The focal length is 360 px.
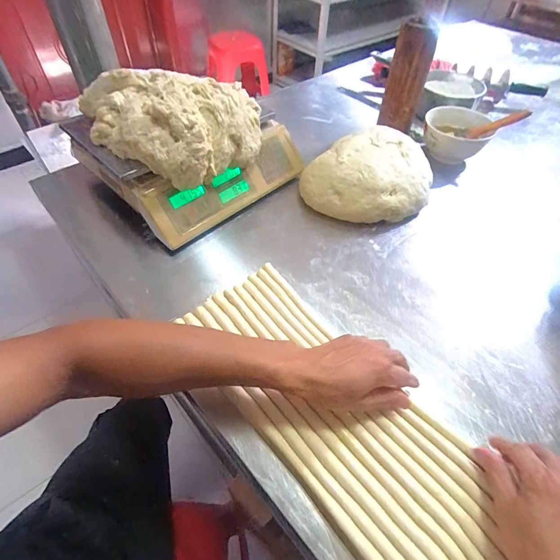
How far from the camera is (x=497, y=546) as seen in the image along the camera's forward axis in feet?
1.13

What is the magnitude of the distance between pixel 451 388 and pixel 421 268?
21.8 centimetres

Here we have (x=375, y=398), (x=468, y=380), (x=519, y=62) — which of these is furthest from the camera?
(x=519, y=62)

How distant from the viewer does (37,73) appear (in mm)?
2133

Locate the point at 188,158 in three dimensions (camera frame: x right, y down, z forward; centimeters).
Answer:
(-14.3, -19.0, 55.9)

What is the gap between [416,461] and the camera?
40.5cm

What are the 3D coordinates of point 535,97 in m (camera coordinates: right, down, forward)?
(0.742, -0.530, 1.041)

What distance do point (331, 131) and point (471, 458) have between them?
77.7 cm

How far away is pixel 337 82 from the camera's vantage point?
1116 millimetres

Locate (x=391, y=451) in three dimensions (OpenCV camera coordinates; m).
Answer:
(0.128, 0.197, 0.411)

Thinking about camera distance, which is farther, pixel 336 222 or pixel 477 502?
pixel 336 222

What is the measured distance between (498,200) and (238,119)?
1.868 ft

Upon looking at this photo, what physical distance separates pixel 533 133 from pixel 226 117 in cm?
83.9

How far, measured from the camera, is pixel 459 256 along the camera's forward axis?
643mm

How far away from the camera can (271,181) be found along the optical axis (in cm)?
71.0

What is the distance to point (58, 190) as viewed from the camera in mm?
725

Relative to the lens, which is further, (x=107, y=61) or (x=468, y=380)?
(x=107, y=61)

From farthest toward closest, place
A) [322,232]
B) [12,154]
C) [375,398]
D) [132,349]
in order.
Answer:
[12,154]
[322,232]
[375,398]
[132,349]

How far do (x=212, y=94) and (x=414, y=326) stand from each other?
50.8 centimetres

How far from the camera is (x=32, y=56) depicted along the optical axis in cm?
209.2

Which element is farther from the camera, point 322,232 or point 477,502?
point 322,232

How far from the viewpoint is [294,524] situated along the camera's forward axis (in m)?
0.37

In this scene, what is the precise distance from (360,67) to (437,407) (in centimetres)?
112.0
